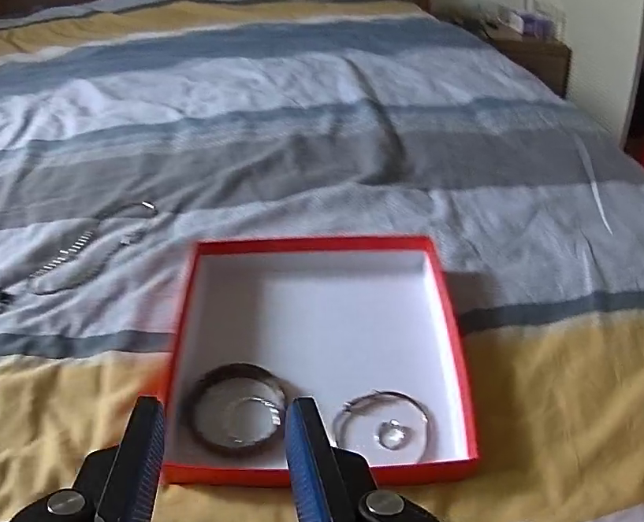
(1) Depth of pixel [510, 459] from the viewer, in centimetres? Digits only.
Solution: 29.9
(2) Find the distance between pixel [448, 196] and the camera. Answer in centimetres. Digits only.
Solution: 52.6
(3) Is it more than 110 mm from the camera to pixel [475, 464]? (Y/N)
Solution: Y
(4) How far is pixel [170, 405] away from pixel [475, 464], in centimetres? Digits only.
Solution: 20.6
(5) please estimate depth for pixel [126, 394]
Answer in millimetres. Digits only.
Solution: 330
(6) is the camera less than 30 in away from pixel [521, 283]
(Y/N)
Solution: Y
